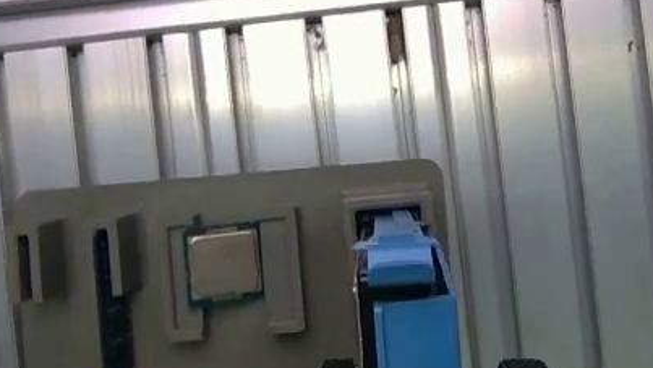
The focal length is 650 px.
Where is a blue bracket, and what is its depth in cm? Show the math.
Position in the image: (412, 294)
Opposite edges: (373, 315), (456, 301)
Apparent size = sqrt((456 - 373)^2 + (315 - 301)^2) = 84 px
Actual size: about 2.1 cm
Distance = focal length * actual size / apparent size = 650 * 2.1 / 84 = 16.2 cm
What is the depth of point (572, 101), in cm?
32.4
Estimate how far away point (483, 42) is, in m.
0.327
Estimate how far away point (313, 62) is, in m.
0.326
